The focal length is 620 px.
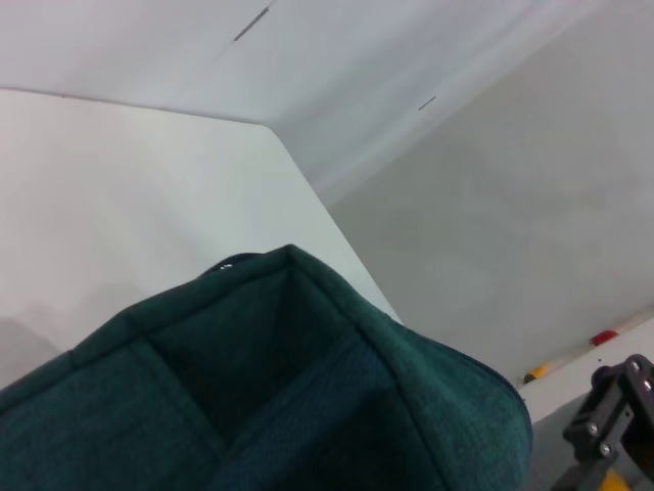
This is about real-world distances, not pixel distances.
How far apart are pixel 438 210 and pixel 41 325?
1388mm

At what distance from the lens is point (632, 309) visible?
5.199ft

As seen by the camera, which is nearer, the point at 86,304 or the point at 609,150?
the point at 86,304

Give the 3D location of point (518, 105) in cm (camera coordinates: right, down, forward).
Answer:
(49.1, -35.3, 155.5)

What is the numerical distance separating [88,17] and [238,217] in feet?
0.821

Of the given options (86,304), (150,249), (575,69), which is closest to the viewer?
(86,304)

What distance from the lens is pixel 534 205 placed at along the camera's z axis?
5.220 feet

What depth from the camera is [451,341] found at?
5.649ft

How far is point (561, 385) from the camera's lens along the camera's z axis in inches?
65.47

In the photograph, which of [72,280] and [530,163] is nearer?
[72,280]

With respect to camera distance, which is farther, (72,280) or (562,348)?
(562,348)

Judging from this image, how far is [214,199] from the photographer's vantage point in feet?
2.023

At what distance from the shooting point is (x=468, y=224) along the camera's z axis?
64.91 inches

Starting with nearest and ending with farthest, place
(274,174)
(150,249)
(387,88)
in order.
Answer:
(150,249) → (274,174) → (387,88)

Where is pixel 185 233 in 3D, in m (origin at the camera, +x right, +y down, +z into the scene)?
(-0.118, -0.012, 0.544)

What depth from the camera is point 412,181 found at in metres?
1.668

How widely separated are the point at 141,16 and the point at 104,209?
14.8 centimetres

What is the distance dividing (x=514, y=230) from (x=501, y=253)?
0.224ft

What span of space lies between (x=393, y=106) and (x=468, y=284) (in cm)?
68.9

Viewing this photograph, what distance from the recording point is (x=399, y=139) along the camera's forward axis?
1.463m

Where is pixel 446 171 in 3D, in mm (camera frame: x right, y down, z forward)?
(329, -201, 1637)

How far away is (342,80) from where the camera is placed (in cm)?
85.4

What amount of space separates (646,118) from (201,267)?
132.2 centimetres
